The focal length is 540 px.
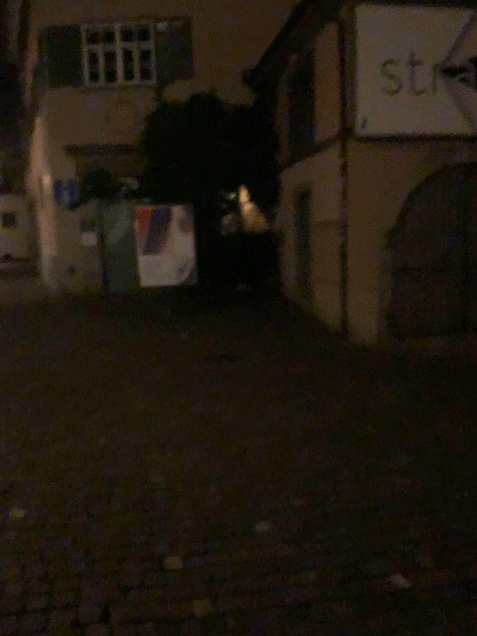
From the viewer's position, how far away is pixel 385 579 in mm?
2512

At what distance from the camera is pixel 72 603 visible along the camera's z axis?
2.23 meters

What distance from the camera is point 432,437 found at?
4312 mm

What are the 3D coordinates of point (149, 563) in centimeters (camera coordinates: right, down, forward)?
(-42, 119, 254)

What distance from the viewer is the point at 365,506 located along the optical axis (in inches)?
125

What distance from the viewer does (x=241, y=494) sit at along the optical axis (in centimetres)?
328

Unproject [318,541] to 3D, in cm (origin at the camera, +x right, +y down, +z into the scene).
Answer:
(42, 120, 280)

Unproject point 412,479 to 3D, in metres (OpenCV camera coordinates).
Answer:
(1.15, 1.11, 3.55)

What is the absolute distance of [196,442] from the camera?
4.04 metres

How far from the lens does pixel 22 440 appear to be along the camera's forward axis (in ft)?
13.0

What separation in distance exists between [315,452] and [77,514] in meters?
1.76

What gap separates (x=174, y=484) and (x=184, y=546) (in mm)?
674

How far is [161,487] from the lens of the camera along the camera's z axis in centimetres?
331

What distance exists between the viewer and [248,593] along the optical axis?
237 cm

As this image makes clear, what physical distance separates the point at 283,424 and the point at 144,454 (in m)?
1.26
